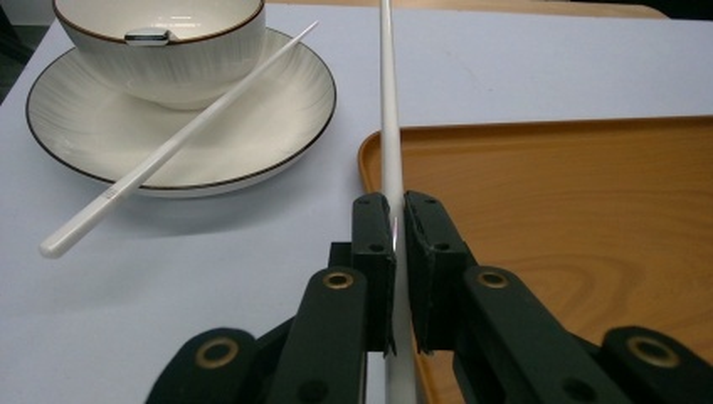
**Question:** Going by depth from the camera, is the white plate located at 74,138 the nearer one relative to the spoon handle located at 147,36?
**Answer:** no

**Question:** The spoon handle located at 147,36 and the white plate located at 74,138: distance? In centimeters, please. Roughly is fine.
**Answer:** 10 centimeters

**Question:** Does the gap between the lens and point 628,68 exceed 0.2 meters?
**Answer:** yes

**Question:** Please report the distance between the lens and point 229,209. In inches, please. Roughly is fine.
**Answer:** 8 inches

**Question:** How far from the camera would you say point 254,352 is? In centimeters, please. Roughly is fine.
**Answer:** 6 centimeters

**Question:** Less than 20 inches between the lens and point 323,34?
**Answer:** yes

